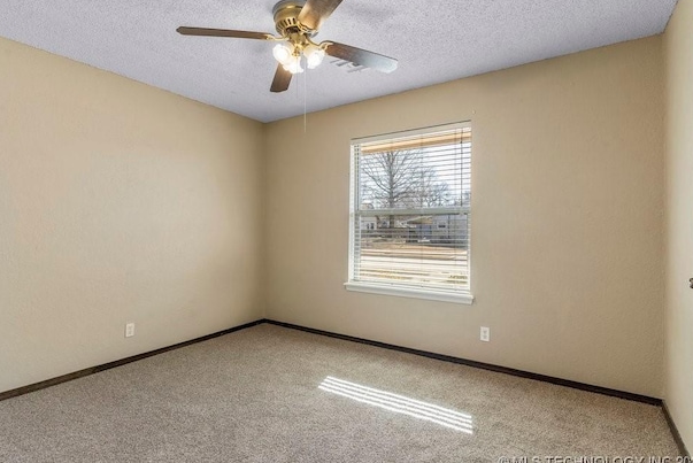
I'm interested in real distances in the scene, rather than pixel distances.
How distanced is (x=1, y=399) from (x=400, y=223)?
331 cm

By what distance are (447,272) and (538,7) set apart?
2.09 meters

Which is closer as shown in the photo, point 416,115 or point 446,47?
point 446,47

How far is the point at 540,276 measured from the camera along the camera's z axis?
3.02 meters

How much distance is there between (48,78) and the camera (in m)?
2.84

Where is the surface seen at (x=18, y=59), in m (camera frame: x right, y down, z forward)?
(-2.28, -1.20, 2.69)

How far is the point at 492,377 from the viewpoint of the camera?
10.1 ft

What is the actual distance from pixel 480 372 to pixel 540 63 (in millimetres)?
2455

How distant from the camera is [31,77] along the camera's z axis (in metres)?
2.75

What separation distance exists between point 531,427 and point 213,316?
3098 millimetres

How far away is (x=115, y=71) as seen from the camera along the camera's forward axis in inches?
126

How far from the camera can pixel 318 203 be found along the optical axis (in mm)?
4264

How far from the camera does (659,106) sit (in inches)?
103

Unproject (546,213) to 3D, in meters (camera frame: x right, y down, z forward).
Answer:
(1.51, -0.14, 3.00)

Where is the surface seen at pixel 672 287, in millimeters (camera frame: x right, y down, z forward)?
(1956, 338, 2387)

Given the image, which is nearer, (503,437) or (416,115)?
(503,437)

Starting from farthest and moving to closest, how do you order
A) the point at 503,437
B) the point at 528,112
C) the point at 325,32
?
the point at 528,112, the point at 325,32, the point at 503,437

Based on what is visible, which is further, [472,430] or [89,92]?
[89,92]

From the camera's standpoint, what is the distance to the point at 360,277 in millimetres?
4075

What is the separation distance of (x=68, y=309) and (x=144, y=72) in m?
1.99

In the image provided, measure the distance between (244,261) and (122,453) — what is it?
2.62 meters

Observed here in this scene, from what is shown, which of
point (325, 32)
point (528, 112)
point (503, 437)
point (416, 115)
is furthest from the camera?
point (416, 115)

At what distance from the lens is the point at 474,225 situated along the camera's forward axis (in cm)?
334
